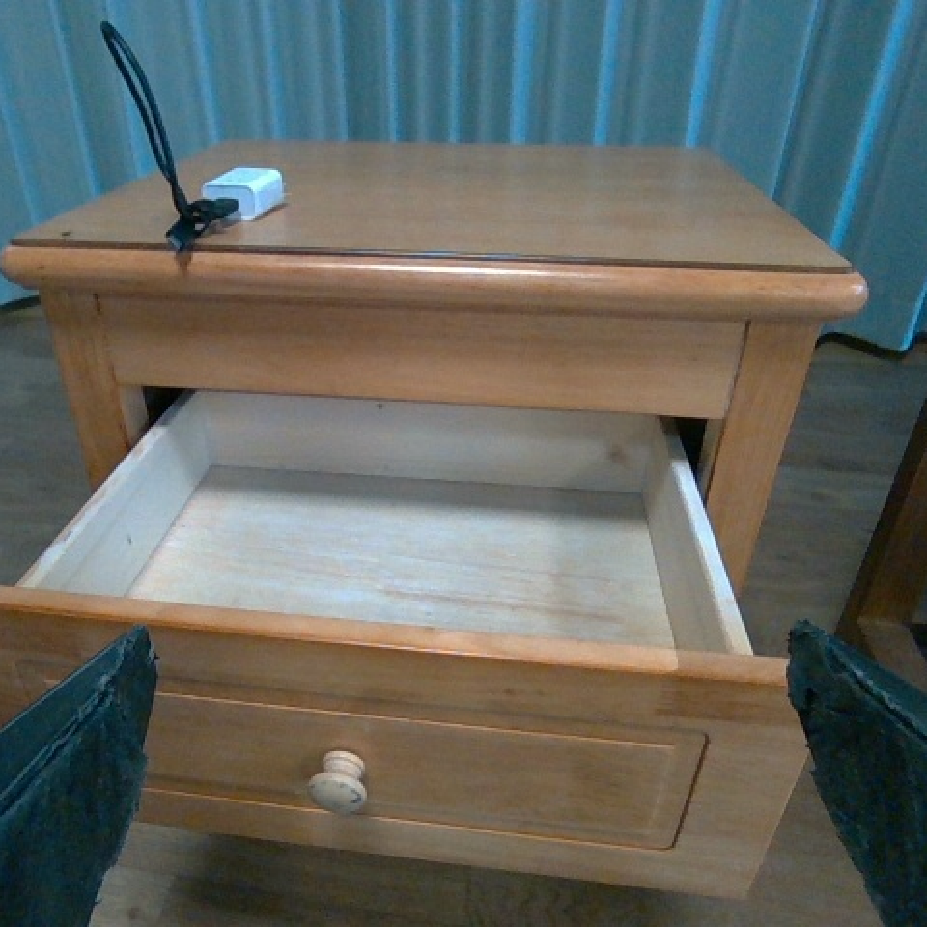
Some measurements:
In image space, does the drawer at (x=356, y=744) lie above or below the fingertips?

The drawer at (x=356, y=744) appears below the fingertips in the photo.

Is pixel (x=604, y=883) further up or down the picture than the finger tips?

Pixel (x=604, y=883) is further down in the picture.

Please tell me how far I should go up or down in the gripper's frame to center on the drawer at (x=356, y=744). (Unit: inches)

Move 7.7 in down.

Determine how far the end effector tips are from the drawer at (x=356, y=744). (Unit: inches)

About 9.8 in straight-line.

